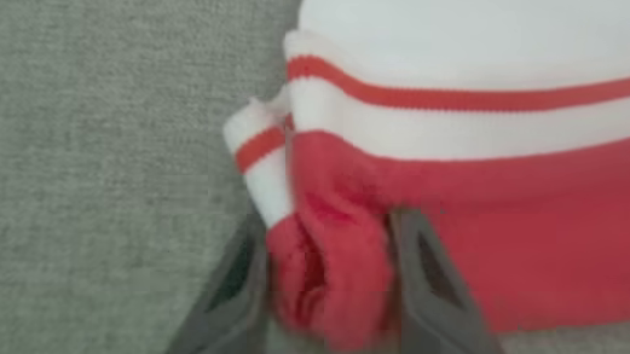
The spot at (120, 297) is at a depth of ten centimetres.
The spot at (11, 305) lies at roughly nine centimetres from the camera.
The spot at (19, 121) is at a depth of eleven centimetres.
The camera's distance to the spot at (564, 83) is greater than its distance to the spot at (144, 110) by two centimetres.
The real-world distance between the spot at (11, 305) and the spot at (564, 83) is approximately twelve centimetres.
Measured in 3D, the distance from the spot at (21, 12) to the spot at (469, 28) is ten centimetres.
